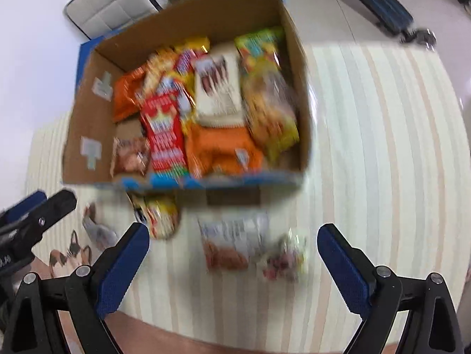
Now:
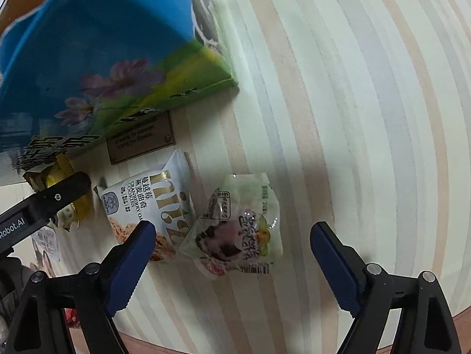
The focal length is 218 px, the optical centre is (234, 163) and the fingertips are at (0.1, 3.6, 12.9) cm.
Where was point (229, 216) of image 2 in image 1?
[288, 249]
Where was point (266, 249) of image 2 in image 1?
[300, 267]
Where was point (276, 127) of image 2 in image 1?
[314, 213]
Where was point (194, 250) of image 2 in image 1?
[263, 265]
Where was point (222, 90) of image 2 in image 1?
[293, 188]
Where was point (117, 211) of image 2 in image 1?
[215, 237]
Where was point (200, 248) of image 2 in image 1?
[269, 264]
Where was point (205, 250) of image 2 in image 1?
[272, 264]
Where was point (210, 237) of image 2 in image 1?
[276, 259]
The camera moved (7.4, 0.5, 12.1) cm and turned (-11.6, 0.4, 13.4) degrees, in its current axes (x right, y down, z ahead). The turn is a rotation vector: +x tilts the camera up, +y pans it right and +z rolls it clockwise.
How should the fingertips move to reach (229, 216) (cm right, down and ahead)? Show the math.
Same point in image 1: (288, 249)
Lens distortion: too large to triangulate
Depth ≈ 11.7 cm
Right of the camera = (x − centre x) × depth / focal length = (229 − 234) × 11.7 / 218 = -0.3 cm
Down from the camera = (y − centre y) × depth / focal length = (216 − 163) × 11.7 / 218 = 2.8 cm
From the fingertips = (right, down, depth) − fingertips = (-0.3, 2.8, 11.7) − (0.1, 3.6, 12.9) = (-0.4, -0.8, -1.2) cm
If I closed now, would that point be between the fingertips? maybe
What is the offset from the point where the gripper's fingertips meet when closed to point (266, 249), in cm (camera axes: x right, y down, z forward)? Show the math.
Same point in image 1: (300, 267)
Lens distortion: too large to triangulate
Depth ≈ 11.5 cm
Right of the camera ≈ 1.8 cm
Down from the camera ≈ 4.9 cm
From the fingertips = (right, down, depth) − fingertips = (1.8, 4.9, 11.5) − (0.1, 3.6, 12.9) = (1.7, 1.3, -1.4) cm
If I closed now, would that point be between the fingertips? yes
